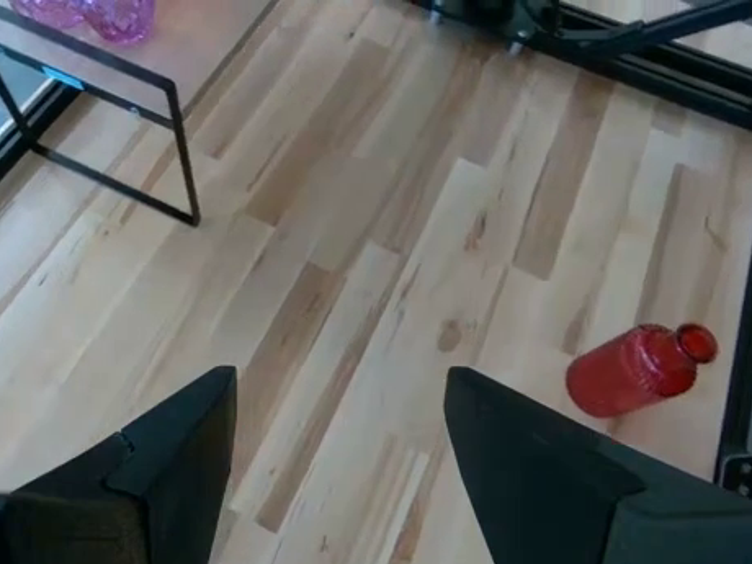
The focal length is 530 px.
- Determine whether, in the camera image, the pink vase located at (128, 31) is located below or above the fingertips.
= above
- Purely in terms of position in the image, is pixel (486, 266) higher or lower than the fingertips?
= higher
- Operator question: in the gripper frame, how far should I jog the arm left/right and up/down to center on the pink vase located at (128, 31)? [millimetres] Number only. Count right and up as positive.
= (-147, 111)
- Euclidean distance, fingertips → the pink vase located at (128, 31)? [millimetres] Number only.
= 407
